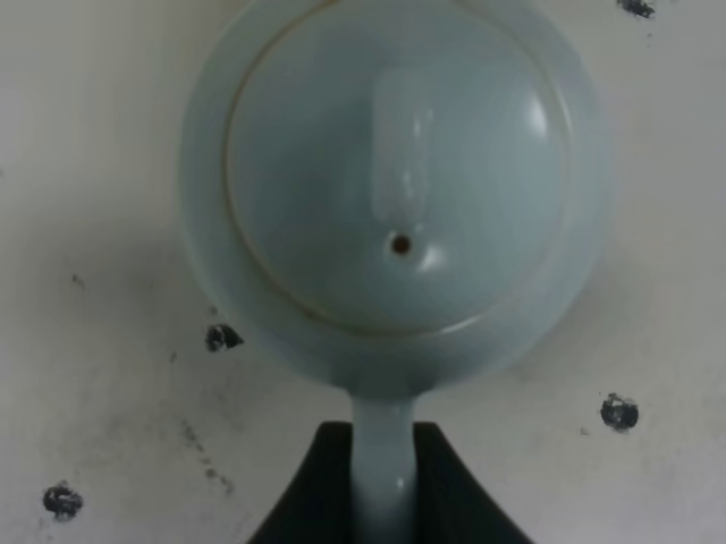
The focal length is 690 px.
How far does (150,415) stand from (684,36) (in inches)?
7.38

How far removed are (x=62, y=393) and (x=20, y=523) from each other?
0.126 feet

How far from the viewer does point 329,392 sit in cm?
19.6

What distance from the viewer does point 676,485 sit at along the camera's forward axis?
7.21 inches

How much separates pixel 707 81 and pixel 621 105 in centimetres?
2.5

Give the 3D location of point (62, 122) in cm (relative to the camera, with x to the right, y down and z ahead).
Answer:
(-9.3, -4.5, 21.6)

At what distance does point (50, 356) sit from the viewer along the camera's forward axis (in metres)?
0.206

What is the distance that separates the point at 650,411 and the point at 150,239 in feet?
0.491

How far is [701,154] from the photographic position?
19.4 cm

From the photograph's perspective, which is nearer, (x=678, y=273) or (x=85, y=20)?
(x=678, y=273)

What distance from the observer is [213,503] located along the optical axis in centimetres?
19.5

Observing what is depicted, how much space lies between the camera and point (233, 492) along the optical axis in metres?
0.195

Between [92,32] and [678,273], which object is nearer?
[678,273]

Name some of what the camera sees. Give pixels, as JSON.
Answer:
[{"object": "teapot", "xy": [391, 183]}]

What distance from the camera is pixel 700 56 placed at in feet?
0.647

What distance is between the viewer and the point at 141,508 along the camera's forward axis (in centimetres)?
19.7

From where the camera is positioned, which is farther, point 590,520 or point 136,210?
point 136,210

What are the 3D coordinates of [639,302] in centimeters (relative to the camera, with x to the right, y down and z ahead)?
(7.6, 0.9, 19.0)
